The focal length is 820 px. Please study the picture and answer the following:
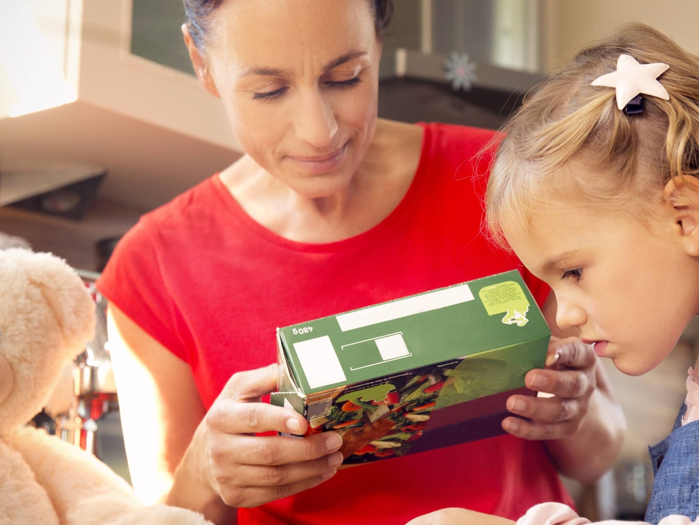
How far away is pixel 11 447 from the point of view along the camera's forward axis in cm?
72

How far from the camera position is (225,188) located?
1010 millimetres

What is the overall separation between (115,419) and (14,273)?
1.34 feet

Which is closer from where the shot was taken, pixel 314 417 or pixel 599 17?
pixel 314 417

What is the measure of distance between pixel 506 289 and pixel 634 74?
21cm

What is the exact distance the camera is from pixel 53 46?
42.6 inches

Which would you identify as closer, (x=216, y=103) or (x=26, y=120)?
(x=26, y=120)

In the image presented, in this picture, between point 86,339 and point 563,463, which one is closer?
point 86,339

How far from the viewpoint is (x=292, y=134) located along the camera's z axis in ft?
2.72

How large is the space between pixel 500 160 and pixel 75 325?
0.42 metres

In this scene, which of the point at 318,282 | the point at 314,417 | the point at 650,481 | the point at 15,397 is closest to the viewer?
the point at 314,417

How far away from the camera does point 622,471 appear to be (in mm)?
2375

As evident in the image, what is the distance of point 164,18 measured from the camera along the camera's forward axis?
126 centimetres

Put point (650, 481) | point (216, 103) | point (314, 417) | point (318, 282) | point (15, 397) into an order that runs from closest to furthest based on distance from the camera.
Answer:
point (314, 417) → point (15, 397) → point (318, 282) → point (216, 103) → point (650, 481)

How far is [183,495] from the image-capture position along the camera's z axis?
0.81 metres

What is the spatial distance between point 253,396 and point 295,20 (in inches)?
13.8

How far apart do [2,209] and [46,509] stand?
0.70 meters

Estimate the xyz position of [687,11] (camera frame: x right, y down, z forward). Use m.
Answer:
(0.58, -0.43, 1.42)

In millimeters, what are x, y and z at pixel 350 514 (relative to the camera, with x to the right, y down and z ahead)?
(1, 257, 836)

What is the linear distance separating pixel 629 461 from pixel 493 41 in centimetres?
126

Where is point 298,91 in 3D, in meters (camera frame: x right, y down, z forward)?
(-0.05, -0.17, 0.80)

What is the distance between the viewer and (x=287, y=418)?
611mm

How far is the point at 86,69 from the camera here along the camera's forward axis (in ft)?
3.82
